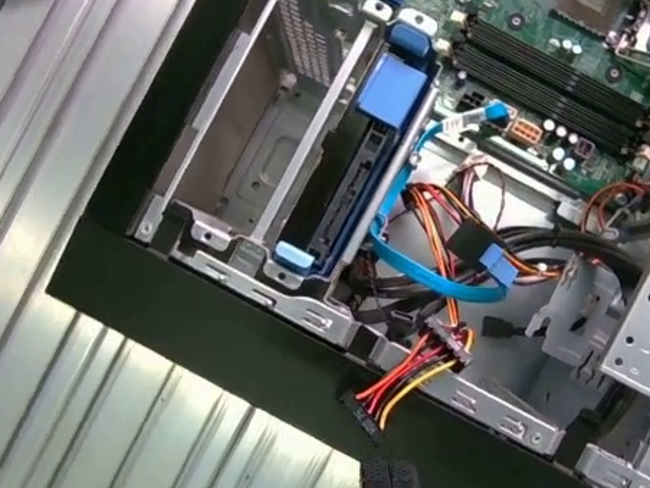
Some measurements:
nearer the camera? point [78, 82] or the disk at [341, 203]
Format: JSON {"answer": "disk at [341, 203]"}
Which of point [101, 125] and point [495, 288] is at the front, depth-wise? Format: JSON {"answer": "point [495, 288]"}
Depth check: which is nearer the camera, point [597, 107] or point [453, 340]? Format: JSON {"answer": "point [453, 340]"}
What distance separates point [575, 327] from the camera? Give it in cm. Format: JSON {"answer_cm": 34}
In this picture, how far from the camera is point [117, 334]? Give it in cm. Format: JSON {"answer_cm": 41}
